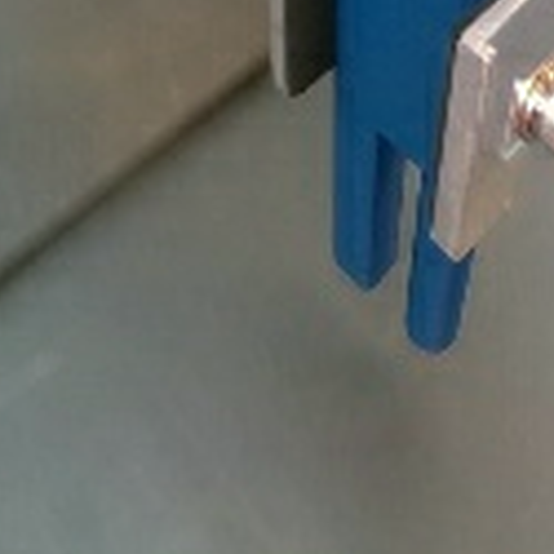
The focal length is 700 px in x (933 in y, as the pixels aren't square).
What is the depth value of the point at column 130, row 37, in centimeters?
Somewhere near 24.7 cm.
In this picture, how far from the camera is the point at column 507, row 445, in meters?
Maybe 0.195 m.
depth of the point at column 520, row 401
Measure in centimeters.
20.1 cm or so.
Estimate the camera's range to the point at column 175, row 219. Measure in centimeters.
It's about 24.6 cm away.
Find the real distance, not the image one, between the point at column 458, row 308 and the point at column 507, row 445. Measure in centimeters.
Somewhere around 4.1 cm.
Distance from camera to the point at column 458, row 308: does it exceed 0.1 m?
yes
